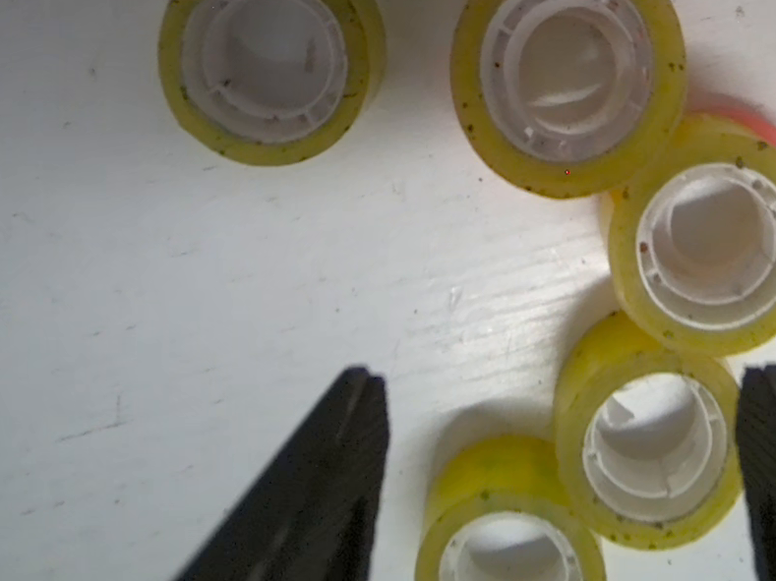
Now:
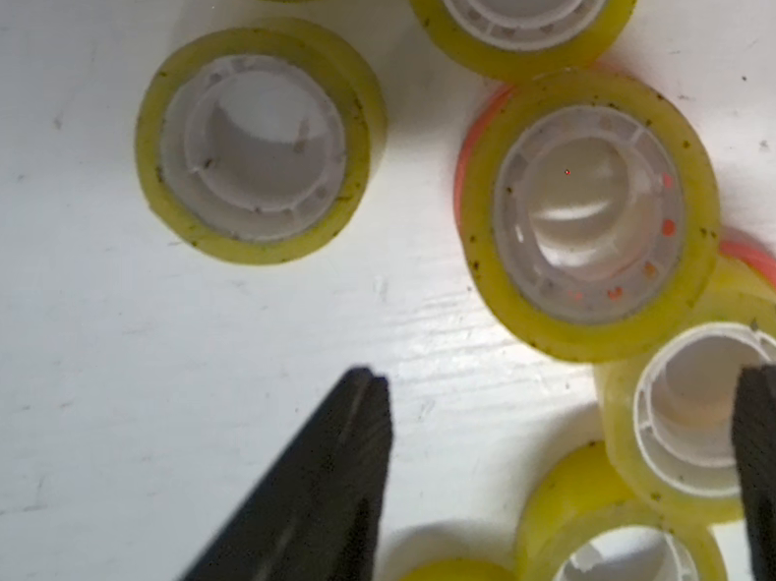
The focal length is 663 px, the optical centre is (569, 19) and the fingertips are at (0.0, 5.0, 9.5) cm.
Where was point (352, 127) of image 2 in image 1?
[350, 29]
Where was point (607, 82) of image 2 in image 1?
out of view
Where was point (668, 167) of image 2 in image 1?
[636, 18]
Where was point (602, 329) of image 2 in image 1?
[589, 165]
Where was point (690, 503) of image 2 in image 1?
[703, 338]
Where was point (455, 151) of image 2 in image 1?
[448, 47]
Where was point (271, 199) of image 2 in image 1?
[287, 107]
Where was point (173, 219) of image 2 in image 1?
[201, 132]
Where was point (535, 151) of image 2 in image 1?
[516, 24]
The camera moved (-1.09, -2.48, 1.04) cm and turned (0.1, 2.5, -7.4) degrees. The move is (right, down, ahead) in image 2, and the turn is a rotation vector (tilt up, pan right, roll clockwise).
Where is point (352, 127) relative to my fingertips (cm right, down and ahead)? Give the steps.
Match in image 1: (350, 29)
Lens distortion: small
Without the rotation = (350, 29) rotated by (-0.1, -2.5, 7.4) degrees = (318, 0)
Disparity in y = 0 - 127 = -127 px
Pixels from centre = 0 - 19 = -19 px
Depth = (focal length * move down - pixels from centre * move ahead) / disparity = (663 * (-2.48) - (-19) * 1.04) / (-127) = (-1644.24 - (-19.76)) / (-127) = -1624.48 / (-127) = 12.8 cm
Right of the camera ≈ -4.2 cm
Down from the camera ≈ 1.9 cm
From the fingertips = (right, down, depth) - fingertips = (-4.2, 1.9, 12.8) - (0.0, 5.0, 9.5) = (-4.2, -3.1, 3.3) cm
Between the fingers? no
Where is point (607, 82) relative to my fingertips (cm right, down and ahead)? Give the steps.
Match in image 1: out of view, so can't triangulate
Estimated depth ≈ 12.7 cm
Right of the camera = (x - centre x) * depth / focal length = (607 - 569) * 12.7 / 663 = 0.7 cm
Down from the camera = (y - centre y) * depth / focal length = (82 - 19) * 12.7 / 663 = 1.2 cm
From the fingertips = (right, down, depth) - fingertips = (0.7, 1.2, 12.7) - (0.0, 5.0, 9.5) = (0.7, -3.8, 3.2) cm
Between the fingers? no
